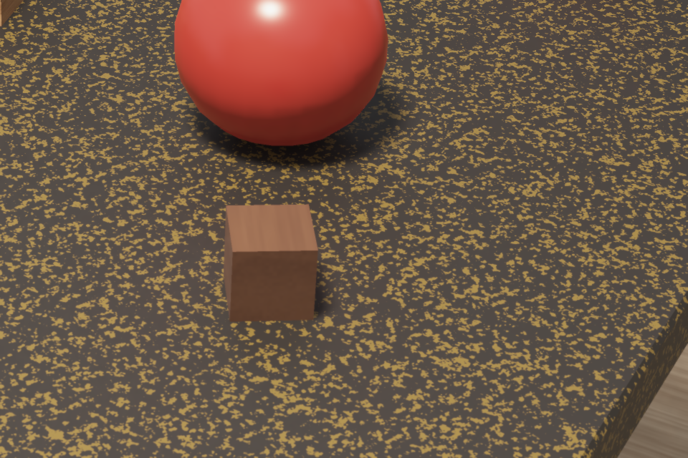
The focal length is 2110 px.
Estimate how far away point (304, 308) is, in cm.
73.7
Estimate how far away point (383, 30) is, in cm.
82.0
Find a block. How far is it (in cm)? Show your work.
Position in the image: (269, 262)
Edges: (269, 204), (271, 320)
Apparent span = sqrt((271 - 269)^2 + (320 - 204)^2) = 116 px
True span: about 4.1 cm
Depth = focal length * true span / apparent span = 2110 * 4.1 / 116 = 74.6 cm
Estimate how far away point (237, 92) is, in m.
0.798
